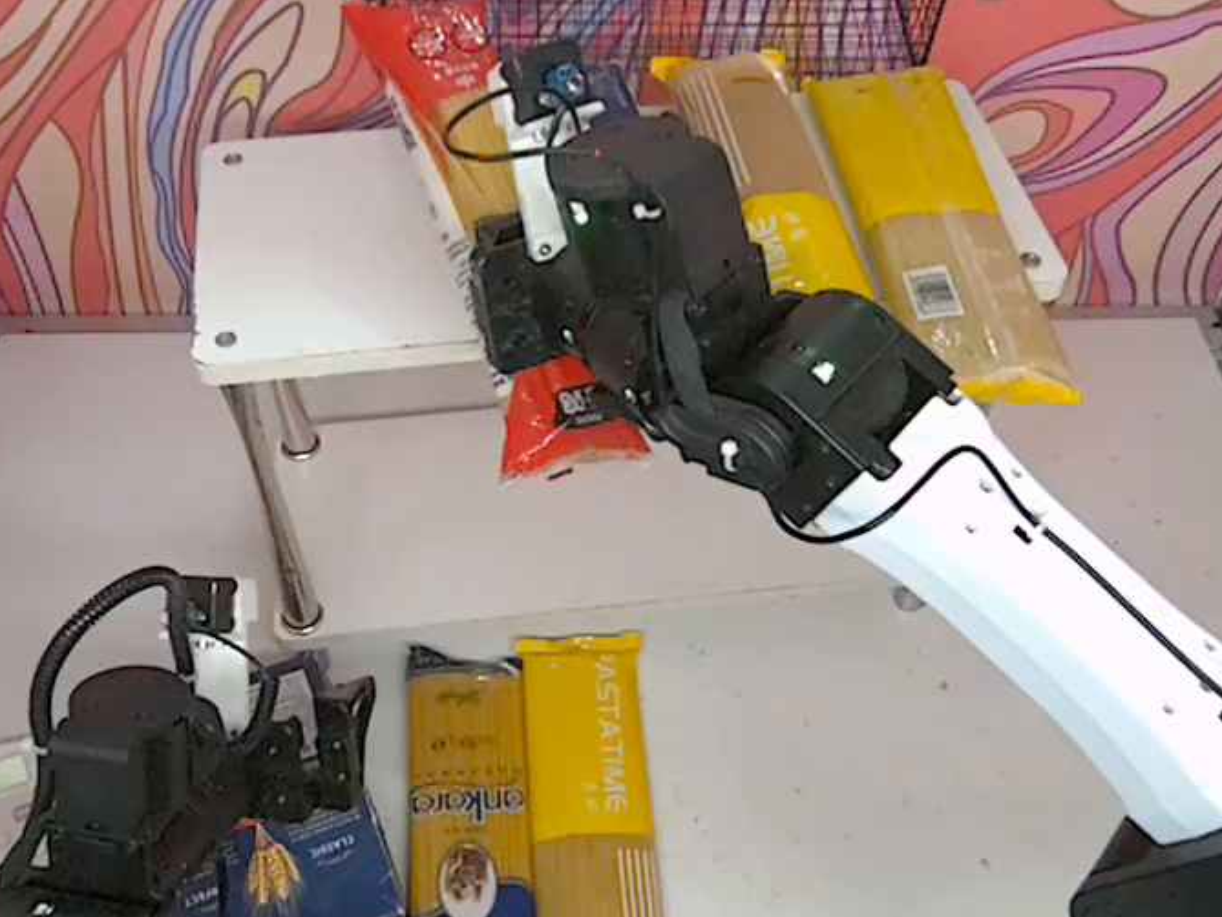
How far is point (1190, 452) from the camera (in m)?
1.150
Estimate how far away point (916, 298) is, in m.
0.727
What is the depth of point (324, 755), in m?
0.759
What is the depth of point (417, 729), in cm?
95.1
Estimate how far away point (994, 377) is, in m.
0.698
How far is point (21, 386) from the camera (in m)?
1.251
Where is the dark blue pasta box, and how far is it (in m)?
(289, 903), 0.820 m
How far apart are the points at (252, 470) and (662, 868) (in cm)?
38.1
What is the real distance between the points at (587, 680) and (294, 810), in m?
0.281
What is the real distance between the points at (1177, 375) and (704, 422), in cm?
88.0
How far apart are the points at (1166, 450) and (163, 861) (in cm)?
90.2
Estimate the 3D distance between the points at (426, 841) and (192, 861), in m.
0.235
